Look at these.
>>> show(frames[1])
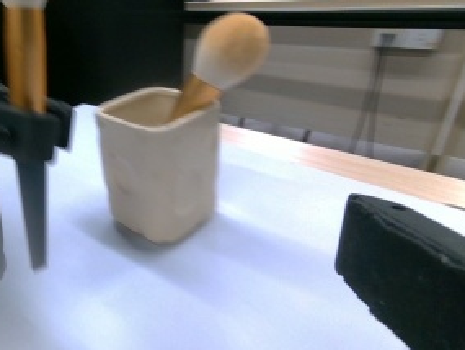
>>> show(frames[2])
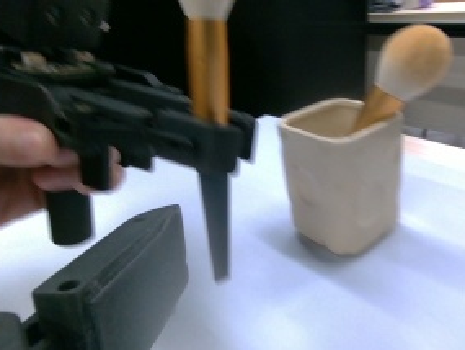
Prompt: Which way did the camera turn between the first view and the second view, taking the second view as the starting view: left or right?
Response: Right

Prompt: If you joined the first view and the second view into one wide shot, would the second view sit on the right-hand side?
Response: No

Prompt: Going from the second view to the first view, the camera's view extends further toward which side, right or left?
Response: Right

